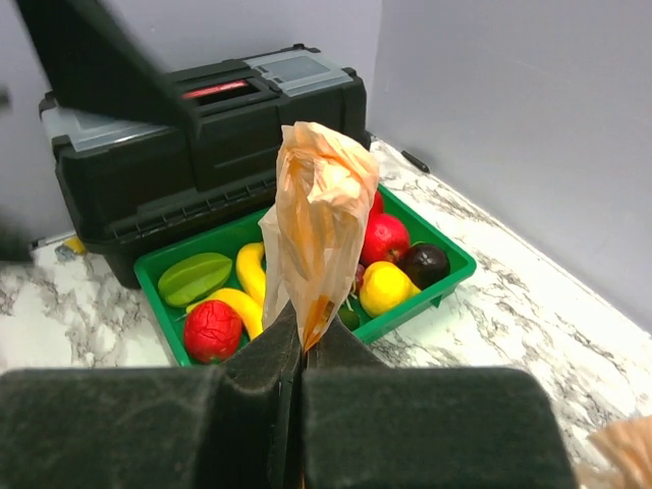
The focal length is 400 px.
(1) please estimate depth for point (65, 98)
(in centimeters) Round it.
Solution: 18 cm.
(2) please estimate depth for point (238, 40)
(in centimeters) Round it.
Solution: 62 cm.
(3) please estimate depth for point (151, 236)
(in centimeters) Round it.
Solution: 47 cm.
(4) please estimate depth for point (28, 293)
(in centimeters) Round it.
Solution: 53 cm.
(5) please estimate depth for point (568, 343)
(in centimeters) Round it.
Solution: 51 cm.
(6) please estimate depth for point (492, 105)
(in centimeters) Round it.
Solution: 61 cm.
